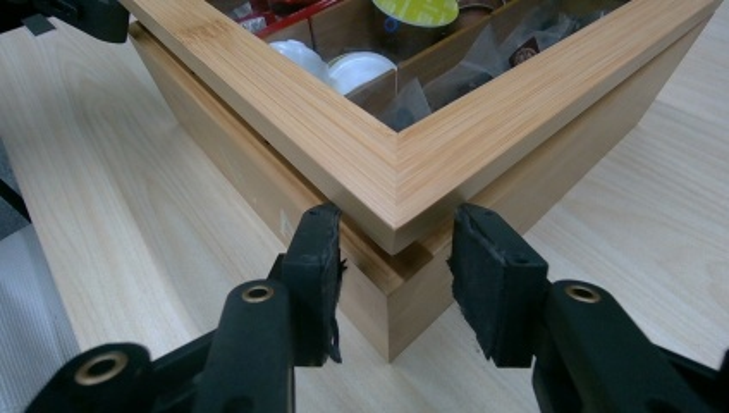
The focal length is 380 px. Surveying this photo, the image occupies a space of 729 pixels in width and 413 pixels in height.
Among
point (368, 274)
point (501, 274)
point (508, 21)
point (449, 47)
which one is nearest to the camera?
point (501, 274)

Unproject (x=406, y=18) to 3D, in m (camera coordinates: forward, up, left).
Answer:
(0.204, 0.103, -0.024)

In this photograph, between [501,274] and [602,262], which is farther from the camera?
[602,262]

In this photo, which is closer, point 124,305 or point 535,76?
point 535,76

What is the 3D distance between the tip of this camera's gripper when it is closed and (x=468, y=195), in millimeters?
26

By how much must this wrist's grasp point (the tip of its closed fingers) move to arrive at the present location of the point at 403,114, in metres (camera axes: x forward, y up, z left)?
(0.069, 0.051, -0.010)

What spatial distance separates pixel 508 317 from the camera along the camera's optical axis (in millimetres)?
73

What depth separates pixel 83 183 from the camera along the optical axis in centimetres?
24.6

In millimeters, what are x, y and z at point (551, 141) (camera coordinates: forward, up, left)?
(131, 23, -66)

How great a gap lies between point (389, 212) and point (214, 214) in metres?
0.170

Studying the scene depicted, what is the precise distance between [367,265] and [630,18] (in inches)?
6.22

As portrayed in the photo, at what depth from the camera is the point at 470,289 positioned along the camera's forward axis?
8.6cm

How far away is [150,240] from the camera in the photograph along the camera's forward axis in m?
0.215

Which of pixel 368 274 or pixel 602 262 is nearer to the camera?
pixel 368 274

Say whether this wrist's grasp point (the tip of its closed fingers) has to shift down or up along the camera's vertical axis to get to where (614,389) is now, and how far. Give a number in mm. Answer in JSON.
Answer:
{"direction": "down", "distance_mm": 17}

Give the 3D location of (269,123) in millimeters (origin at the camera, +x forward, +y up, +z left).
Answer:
(106, 23, 27)

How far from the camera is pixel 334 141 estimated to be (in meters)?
0.096

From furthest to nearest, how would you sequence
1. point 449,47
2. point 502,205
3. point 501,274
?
1. point 449,47
2. point 502,205
3. point 501,274

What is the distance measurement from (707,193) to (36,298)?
379 mm

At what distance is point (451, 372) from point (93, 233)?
215mm

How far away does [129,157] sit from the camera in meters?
0.258

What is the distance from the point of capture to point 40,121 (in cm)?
29.0

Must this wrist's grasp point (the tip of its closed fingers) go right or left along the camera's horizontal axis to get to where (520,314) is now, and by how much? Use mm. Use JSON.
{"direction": "right", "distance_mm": 22}

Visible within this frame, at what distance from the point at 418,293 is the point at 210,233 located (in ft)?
0.487

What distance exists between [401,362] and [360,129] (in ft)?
0.374

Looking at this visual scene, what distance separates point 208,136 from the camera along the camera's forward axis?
200 millimetres

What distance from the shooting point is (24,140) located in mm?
276
